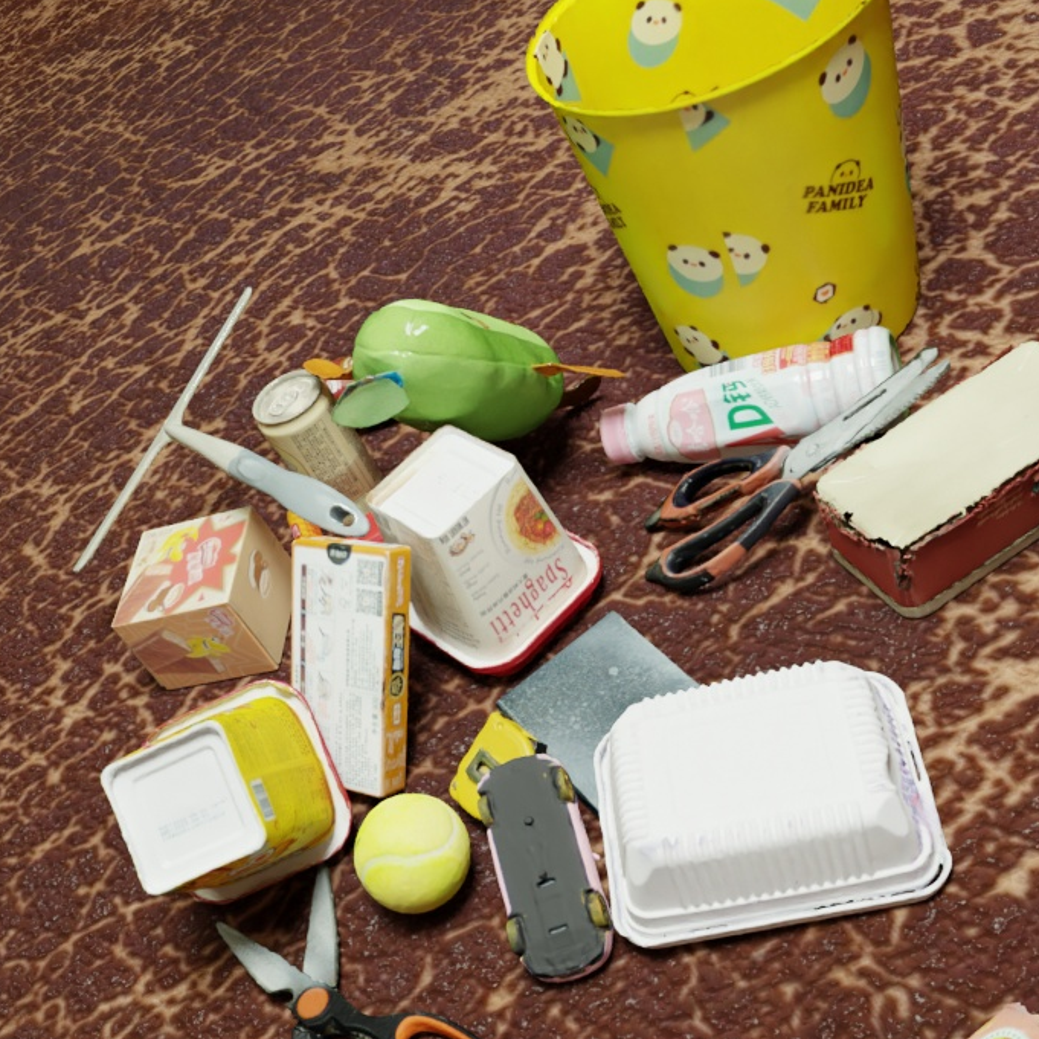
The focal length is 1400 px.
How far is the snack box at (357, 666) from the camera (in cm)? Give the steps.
Opposite edges: (353, 540), (349, 791)
Actual span ≈ 15.5 cm
Apparent span = √((353 - 349)² + (791 - 540)²) = 251 px
Depth = focal length · actual span / apparent span = 1400 · 15.5 / 251 = 86.5 cm
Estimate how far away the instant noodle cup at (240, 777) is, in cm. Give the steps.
Opposite edges: (125, 843), (330, 755)
Actual span ≈ 12.8 cm
Apparent span = √((330 - 125)² + (843 - 755)²) = 223 px
Depth = focal length · actual span / apparent span = 1400 · 12.8 / 223 = 80.4 cm
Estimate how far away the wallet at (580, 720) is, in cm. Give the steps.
Opposite edges: (646, 638), (547, 753)
Actual span ≈ 9.0 cm
Apparent span = √((646 - 547)² + (753 - 638)²) = 152 px
Depth = focal length · actual span / apparent span = 1400 · 9.0 / 152 = 82.9 cm
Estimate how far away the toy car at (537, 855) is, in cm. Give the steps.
Opposite edges: (513, 759), (571, 982)
Actual span ≈ 12.4 cm
Apparent span = √((571 - 513)² + (982 - 759)²) = 230 px
Depth = focal length · actual span / apparent span = 1400 · 12.4 / 230 = 75.5 cm
